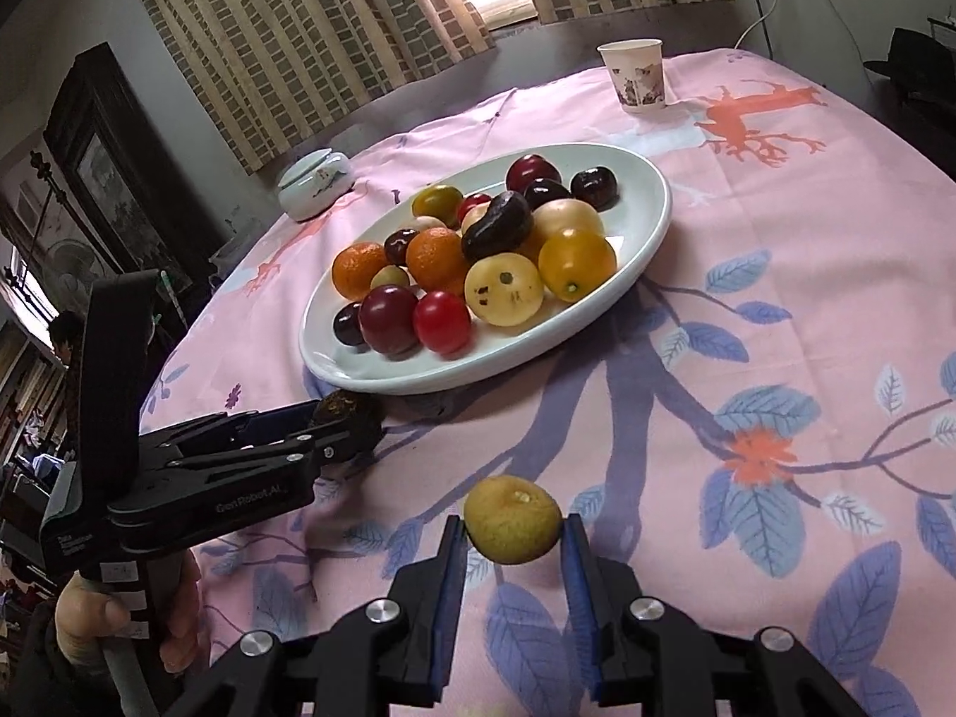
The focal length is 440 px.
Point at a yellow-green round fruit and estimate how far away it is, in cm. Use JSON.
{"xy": [512, 519], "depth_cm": 11.0}
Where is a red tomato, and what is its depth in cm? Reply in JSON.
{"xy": [442, 319], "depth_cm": 21.1}
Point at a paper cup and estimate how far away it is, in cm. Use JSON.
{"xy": [633, 64], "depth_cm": 32.9}
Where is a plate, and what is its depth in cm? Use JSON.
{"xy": [430, 376], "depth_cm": 18.0}
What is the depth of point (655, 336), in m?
0.19
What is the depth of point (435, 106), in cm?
100.5
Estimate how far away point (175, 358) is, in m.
0.46
